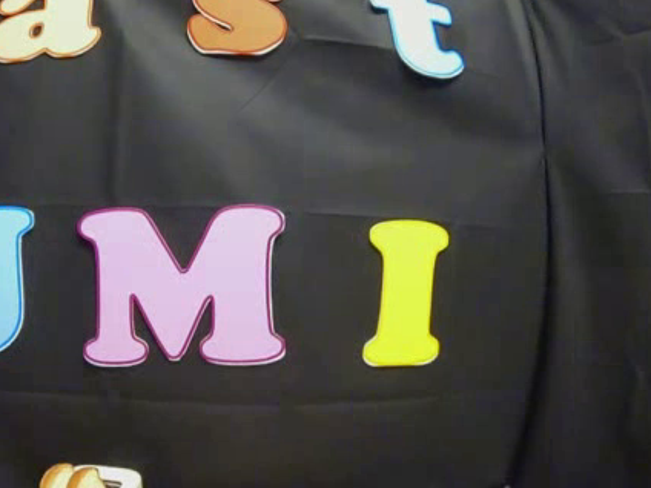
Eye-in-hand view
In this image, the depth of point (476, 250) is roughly 0.974m.
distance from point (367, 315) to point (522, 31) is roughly 0.932m
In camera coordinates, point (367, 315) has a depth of 0.897m.
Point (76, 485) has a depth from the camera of 0.491m.
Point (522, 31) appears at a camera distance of 1.111m.
